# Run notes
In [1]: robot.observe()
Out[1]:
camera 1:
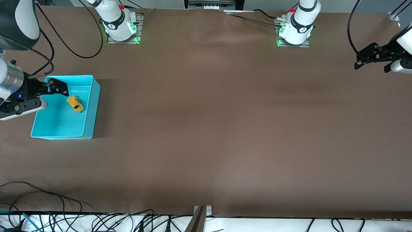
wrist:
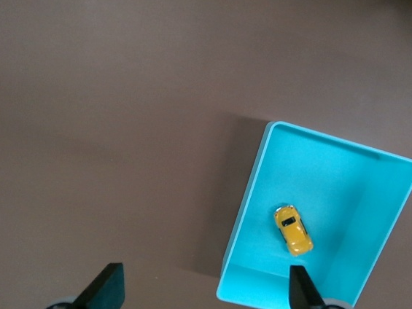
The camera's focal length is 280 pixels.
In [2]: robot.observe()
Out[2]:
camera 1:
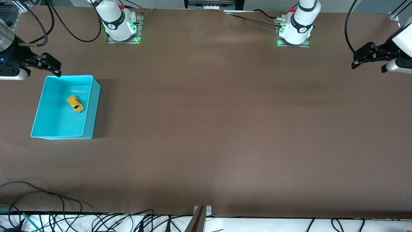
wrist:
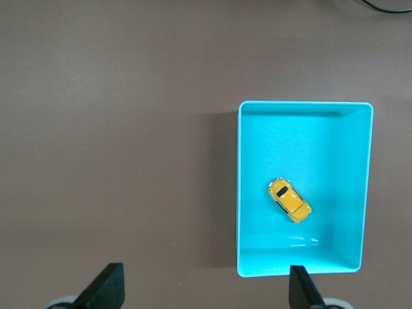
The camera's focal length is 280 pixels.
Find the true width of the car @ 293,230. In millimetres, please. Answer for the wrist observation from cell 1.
44 millimeters
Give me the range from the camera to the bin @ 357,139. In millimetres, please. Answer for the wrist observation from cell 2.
543 millimeters
